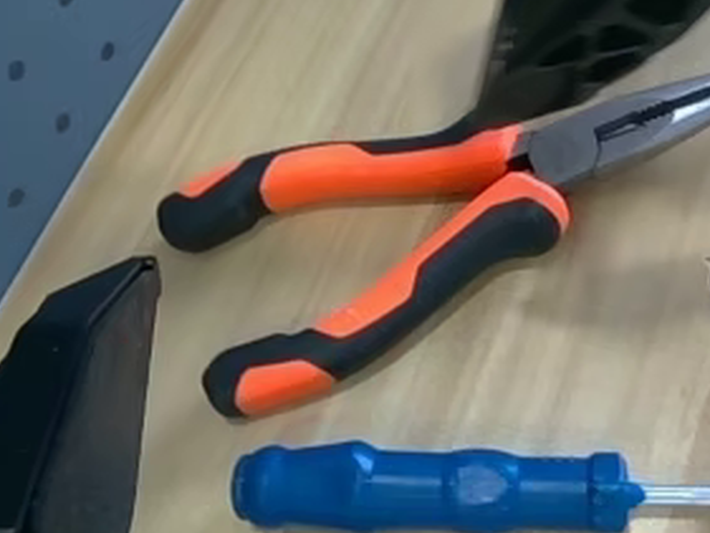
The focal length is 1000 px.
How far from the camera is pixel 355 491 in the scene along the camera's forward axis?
0.222 metres

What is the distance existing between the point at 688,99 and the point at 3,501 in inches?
8.14

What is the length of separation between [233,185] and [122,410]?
0.157m

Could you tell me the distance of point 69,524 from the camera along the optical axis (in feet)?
0.295

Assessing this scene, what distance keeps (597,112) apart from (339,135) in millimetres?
72

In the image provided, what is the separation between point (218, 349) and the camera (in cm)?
25.8

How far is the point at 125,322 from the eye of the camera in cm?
11.5

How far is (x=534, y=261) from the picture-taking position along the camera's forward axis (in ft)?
0.816

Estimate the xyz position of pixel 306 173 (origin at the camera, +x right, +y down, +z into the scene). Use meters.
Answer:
(-0.012, -0.024, 0.262)

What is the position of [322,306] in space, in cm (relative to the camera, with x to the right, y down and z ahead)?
(-0.8, 1.0, 25.7)

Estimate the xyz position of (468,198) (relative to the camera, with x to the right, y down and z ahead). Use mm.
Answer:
(30, -18, 262)

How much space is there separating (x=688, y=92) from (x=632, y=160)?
22 mm

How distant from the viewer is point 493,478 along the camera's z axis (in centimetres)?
21.5

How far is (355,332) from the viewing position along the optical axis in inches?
9.47

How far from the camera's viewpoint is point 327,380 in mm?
242

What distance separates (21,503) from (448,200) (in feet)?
0.629

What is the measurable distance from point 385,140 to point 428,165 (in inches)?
0.59

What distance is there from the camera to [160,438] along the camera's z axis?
252 millimetres
